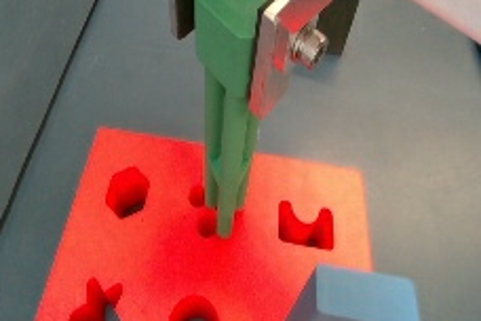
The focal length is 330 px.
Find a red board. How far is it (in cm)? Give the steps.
Pixel: (165, 256)
Edges: (55, 259), (370, 259)
Span in pixels = 370 − 55 = 315 px
True span ≈ 23.1 cm
Depth = focal length × true span / span in pixels = 330 × 23.1 / 315 = 24.2 cm
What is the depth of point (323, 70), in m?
0.39
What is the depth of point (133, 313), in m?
0.23
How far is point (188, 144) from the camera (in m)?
0.29
